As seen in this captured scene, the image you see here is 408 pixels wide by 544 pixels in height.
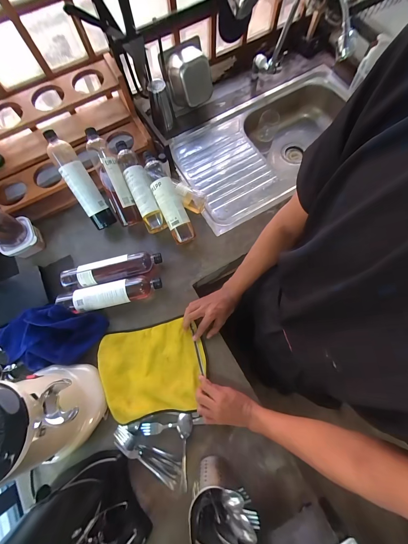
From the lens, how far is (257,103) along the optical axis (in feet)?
2.831

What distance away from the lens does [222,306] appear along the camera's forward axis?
59.1 centimetres

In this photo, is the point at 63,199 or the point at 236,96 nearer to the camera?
the point at 63,199

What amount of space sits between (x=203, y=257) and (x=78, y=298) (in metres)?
0.365

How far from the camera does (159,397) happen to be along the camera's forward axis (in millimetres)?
570

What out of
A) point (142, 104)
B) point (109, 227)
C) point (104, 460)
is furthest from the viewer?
point (142, 104)

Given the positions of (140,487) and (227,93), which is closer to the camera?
(140,487)

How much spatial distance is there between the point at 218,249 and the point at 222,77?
73.2 centimetres

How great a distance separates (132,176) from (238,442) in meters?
0.755

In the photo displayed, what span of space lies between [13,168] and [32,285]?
1.204ft

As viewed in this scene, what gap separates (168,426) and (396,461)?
44.9 cm

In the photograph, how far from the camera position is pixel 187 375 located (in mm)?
584

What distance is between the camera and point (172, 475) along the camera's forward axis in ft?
1.711

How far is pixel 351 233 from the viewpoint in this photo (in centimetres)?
20.7

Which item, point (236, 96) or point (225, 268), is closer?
point (225, 268)

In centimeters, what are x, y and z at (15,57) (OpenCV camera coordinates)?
(-49.6, -56.4, 59.0)

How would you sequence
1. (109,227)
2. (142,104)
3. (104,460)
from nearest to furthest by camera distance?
1. (104,460)
2. (109,227)
3. (142,104)

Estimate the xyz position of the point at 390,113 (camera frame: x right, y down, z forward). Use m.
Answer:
(0.144, -0.123, 0.174)

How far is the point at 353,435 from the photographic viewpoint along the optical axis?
34.4cm

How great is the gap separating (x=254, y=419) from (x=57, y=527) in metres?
0.425

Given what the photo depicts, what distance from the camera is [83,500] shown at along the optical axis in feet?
1.525

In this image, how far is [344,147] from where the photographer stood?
0.704ft

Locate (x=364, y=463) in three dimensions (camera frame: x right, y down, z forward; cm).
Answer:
(21.5, 25.8, 30.1)
